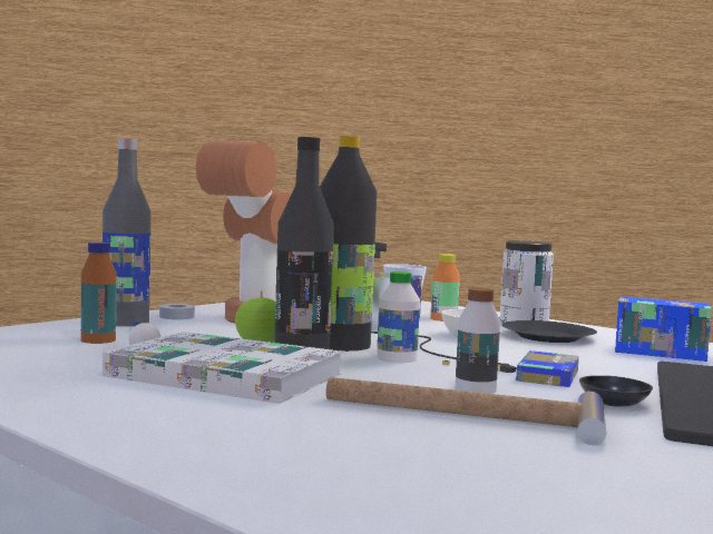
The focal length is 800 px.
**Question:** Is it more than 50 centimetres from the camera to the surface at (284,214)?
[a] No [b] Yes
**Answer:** [b] Yes

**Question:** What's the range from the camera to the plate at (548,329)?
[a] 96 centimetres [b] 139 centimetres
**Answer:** [b] 139 centimetres

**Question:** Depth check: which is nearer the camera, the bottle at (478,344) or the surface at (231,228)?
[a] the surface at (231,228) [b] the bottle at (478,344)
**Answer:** [b] the bottle at (478,344)

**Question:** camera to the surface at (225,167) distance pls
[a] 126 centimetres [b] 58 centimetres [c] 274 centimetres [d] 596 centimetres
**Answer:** [a] 126 centimetres

